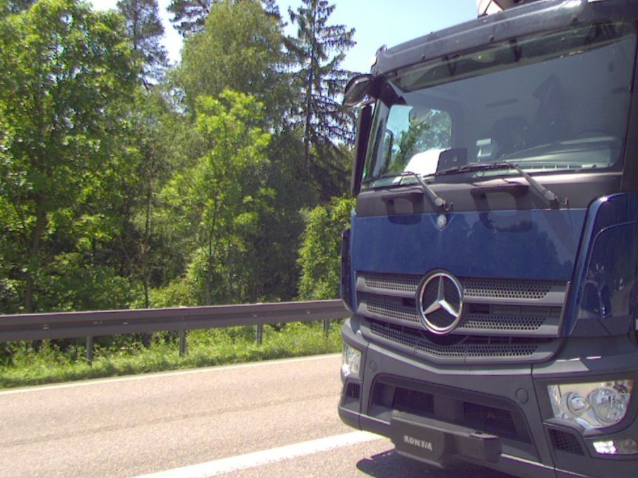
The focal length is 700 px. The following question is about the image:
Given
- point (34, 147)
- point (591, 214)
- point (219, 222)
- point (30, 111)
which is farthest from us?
point (219, 222)

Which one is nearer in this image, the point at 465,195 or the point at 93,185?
the point at 465,195

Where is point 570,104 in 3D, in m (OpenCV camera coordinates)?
(1.90, -0.98, 5.25)

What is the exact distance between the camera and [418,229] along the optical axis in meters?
4.42

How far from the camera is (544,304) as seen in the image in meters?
3.77

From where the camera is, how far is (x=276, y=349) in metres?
10.4

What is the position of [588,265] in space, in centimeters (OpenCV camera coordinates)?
(137, 13, 352)

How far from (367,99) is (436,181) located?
95 cm

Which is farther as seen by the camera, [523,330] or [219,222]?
[219,222]

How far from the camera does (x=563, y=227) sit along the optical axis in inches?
142

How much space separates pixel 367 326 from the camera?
484cm

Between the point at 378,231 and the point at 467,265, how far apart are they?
2.87 ft

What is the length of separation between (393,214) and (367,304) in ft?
2.15

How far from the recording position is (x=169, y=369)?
898 centimetres

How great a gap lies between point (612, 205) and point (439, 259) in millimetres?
1094

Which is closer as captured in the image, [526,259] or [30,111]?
[526,259]

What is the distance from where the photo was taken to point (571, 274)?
357 centimetres

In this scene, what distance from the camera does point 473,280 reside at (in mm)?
3985

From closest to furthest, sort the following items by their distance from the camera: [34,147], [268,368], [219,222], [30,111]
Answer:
1. [268,368]
2. [34,147]
3. [30,111]
4. [219,222]

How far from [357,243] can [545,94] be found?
182cm

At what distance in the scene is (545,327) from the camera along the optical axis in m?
3.66

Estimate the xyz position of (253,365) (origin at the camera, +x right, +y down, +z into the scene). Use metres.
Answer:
(-0.86, 1.63, 9.37)

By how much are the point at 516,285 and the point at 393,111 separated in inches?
72.0
